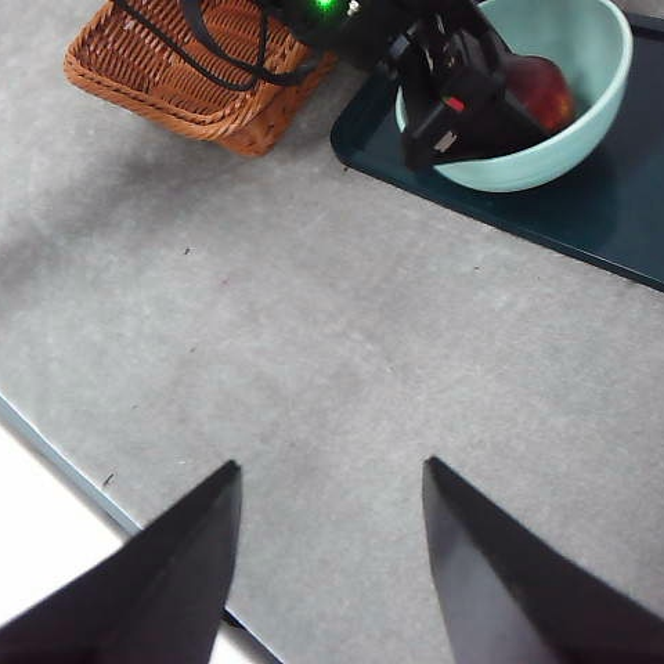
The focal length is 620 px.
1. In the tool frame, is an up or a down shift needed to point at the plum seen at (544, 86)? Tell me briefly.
Move the gripper up.
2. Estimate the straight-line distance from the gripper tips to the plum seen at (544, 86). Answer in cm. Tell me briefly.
26.3 centimeters in a straight line.
